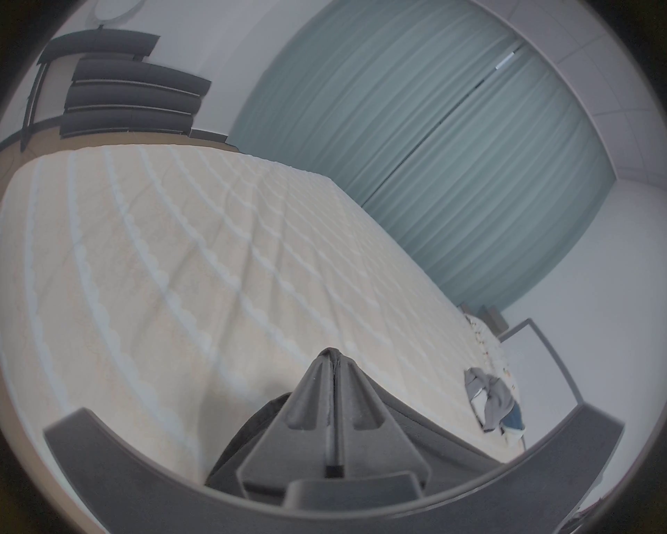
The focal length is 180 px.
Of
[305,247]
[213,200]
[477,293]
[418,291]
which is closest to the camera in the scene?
[213,200]

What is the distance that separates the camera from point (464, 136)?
980 millimetres

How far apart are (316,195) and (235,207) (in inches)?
17.91

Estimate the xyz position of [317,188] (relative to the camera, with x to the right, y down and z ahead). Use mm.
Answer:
(-73, -367, 806)

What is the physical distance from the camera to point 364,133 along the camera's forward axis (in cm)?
120.9

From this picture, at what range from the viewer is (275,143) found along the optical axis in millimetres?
1442

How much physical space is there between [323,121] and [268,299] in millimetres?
1609

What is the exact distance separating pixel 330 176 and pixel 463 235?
121.8 centimetres

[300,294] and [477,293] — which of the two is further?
[477,293]

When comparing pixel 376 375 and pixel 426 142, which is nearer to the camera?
pixel 376 375

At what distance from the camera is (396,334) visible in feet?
1.301

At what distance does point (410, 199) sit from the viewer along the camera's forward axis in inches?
51.41

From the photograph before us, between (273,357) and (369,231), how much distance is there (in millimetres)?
798

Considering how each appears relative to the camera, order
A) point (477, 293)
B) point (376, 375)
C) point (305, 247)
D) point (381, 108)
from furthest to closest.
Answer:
1. point (477, 293)
2. point (381, 108)
3. point (305, 247)
4. point (376, 375)

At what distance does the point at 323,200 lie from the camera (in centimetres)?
72.7

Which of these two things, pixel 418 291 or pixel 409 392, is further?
pixel 418 291

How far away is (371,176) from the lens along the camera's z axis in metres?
1.328

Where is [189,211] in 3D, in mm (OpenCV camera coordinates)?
(-232, -90, 237)

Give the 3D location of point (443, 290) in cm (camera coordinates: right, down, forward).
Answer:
(100.7, 21.6, 148.8)

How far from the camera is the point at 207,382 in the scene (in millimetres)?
128

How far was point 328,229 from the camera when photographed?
0.538 metres

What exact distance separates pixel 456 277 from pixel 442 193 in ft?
2.395

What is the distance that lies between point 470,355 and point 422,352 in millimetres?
546
